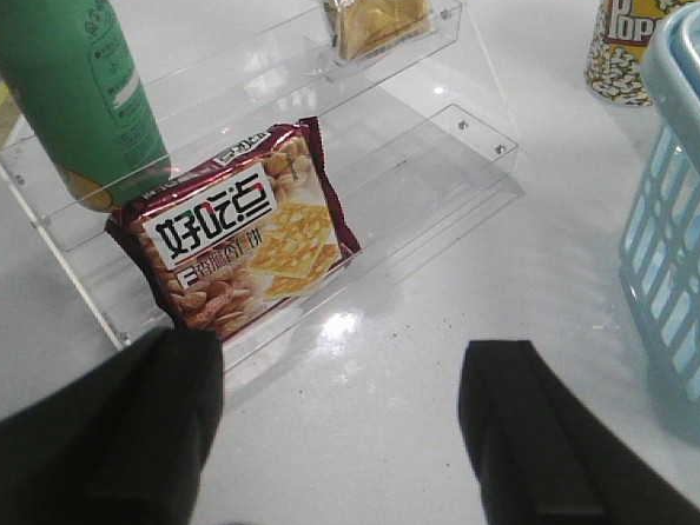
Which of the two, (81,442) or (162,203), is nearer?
(81,442)

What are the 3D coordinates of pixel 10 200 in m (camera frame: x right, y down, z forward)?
(-0.304, -0.055, 0.518)

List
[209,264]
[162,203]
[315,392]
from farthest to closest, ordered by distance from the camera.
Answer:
1. [315,392]
2. [209,264]
3. [162,203]

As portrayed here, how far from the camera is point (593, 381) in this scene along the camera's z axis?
39.4 cm

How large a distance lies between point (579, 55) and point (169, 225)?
48.9cm

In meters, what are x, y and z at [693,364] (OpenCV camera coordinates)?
(0.202, 0.060, 0.345)

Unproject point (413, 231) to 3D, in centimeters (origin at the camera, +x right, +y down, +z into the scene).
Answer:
(5.2, -2.6, 47.8)

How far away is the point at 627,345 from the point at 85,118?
0.375 metres

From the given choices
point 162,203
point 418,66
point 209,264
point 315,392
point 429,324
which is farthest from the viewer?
point 418,66

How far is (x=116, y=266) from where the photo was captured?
1.534 feet

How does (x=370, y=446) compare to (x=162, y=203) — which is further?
(x=370, y=446)

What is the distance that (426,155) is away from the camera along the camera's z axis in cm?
53.1

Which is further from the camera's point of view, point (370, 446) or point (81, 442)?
point (370, 446)

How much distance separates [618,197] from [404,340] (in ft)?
0.754

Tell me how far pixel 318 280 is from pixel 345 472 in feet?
0.432

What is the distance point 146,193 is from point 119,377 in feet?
0.888

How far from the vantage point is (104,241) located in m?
0.484

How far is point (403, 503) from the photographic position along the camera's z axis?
0.353 m

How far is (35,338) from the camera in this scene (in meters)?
0.430

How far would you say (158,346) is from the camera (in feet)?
0.352

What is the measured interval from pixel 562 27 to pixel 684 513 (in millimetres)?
677

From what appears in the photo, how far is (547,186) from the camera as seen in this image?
50.1 cm

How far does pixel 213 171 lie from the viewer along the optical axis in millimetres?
348
